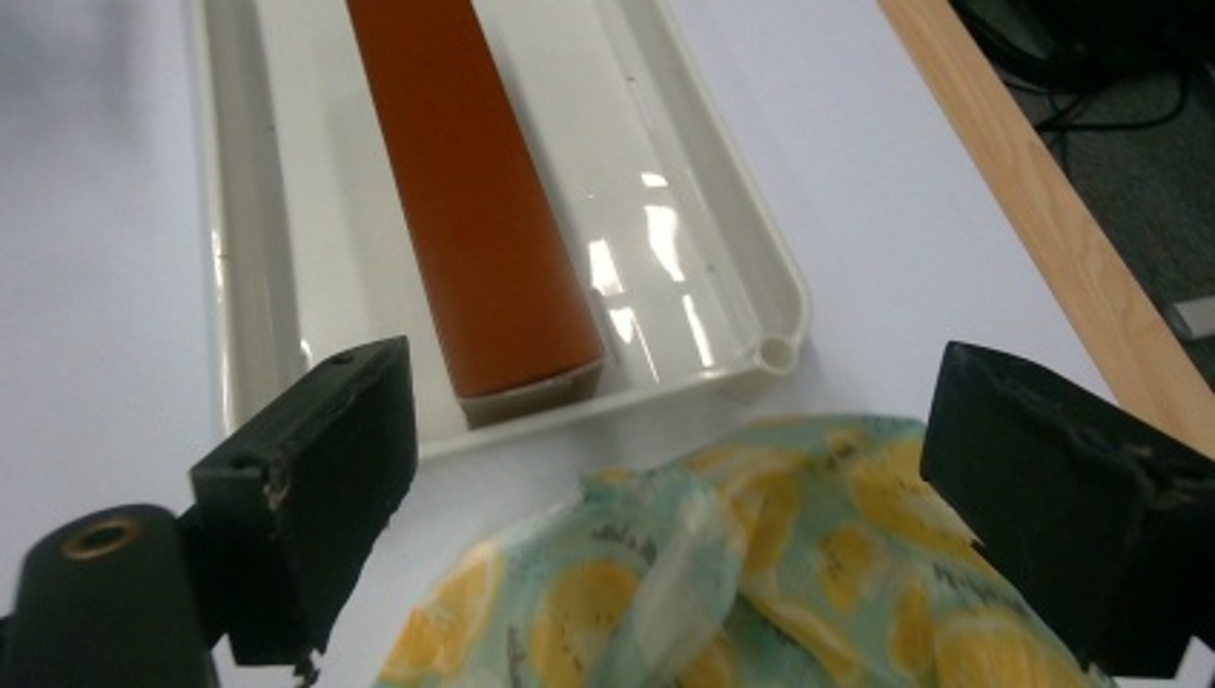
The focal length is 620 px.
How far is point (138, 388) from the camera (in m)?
0.231
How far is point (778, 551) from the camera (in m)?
0.204
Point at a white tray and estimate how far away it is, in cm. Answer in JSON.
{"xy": [697, 296], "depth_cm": 27.4}
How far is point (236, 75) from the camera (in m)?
0.276
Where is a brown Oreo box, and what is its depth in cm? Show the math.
Location: (520, 342)
Opposite edges: (409, 217), (538, 178)
Apparent size = sqrt((538 - 409)^2 + (217 - 178)^2) = 135 px
True size ≈ 4.6 cm
Distance = focal length * true size / apparent size = 620 * 4.6 / 135 = 21.1 cm
